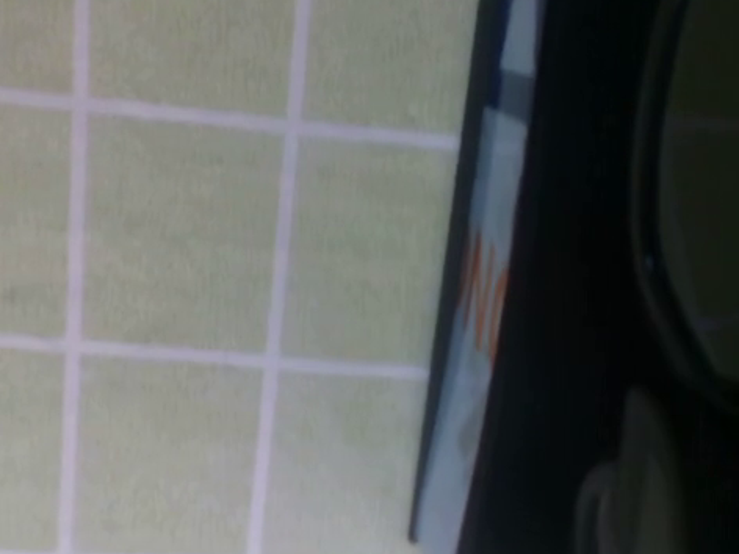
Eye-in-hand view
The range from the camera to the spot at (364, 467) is 20 centimetres.
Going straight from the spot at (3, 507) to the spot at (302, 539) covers 6 centimetres.
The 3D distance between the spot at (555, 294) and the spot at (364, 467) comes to 7 centimetres.
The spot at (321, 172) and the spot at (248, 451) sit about 6 centimetres from each other.
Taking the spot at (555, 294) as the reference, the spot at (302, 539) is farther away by 6 centimetres.
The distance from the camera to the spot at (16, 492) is 19 centimetres.
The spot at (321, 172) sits 18 centimetres from the camera.
